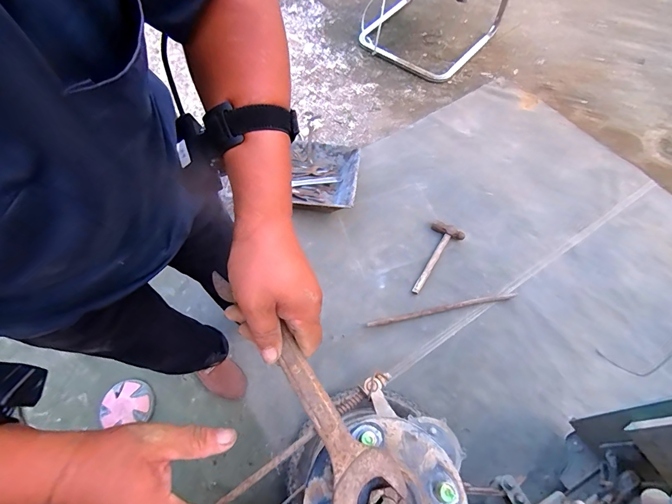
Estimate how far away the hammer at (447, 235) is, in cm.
127.7
